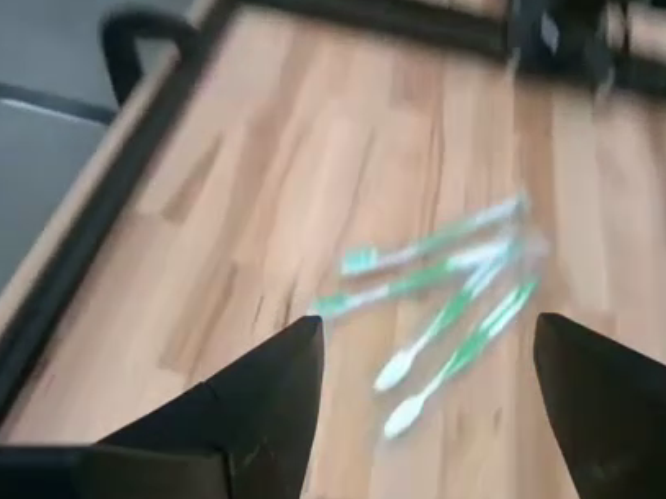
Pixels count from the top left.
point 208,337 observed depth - 38 cm.
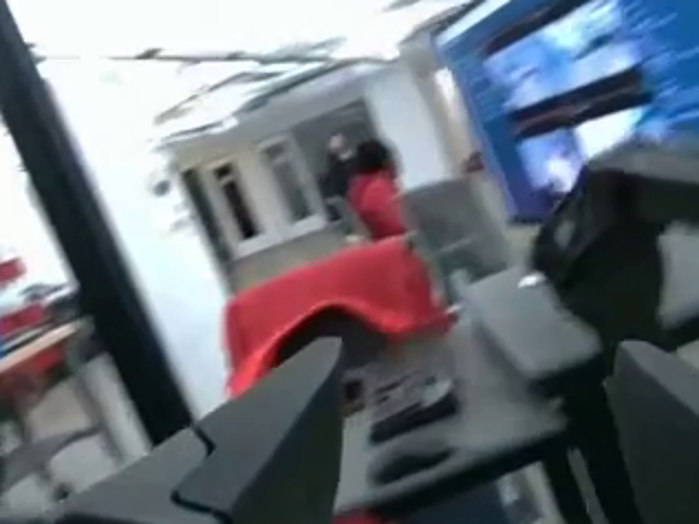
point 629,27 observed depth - 90 cm.
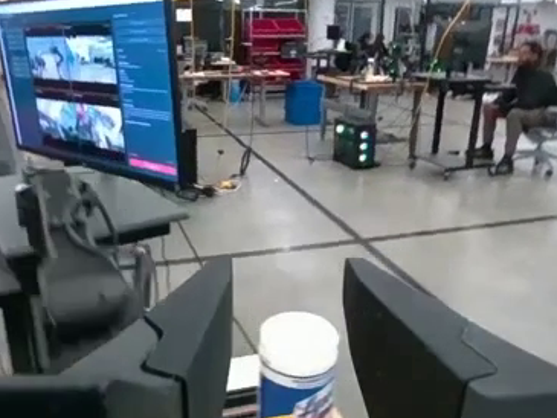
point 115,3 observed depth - 100 cm.
